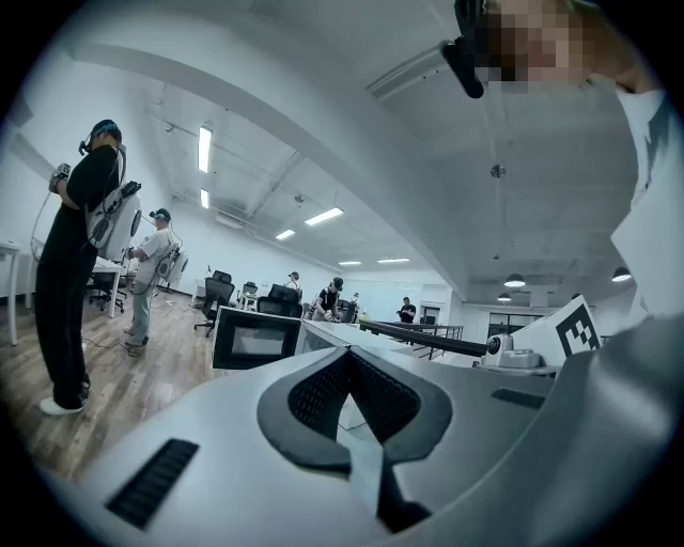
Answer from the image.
[request] Tell me how far into the scene the spot at 319,198 sits, measured from the camera.
[reply] The spot at 319,198 sits about 3.78 m away.
[request] In this picture, how far from the camera is the spot at 397,205?
[reply] Roughly 1.63 m from the viewpoint.
[request] Guess how far the spot at 203,272 is from the lens.
[reply] Maybe 4.09 m.
